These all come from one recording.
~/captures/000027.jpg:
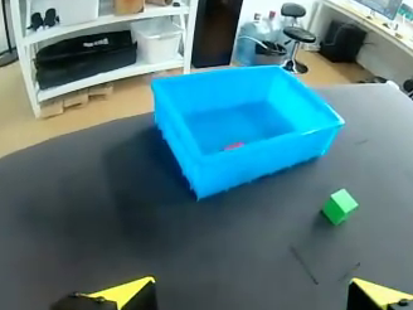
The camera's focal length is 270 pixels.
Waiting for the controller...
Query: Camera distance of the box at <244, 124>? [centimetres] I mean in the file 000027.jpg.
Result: Approximately 41.3 cm
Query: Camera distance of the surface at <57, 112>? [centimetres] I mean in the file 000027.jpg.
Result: Approximately 155.9 cm
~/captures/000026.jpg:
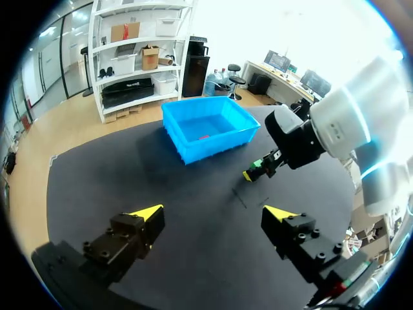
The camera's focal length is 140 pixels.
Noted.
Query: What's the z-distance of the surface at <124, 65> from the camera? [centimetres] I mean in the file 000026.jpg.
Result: Approximately 94.7 cm
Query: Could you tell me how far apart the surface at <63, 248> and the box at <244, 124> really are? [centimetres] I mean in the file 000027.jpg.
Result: Approximately 31.1 cm
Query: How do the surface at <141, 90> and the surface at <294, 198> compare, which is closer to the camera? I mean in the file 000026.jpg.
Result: The surface at <294, 198>
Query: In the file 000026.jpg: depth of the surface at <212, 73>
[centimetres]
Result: Approximately 193.8 cm
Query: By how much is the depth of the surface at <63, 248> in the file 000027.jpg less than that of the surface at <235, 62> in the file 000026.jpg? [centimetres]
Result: 183.7 cm
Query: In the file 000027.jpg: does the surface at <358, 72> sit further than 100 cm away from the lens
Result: Yes
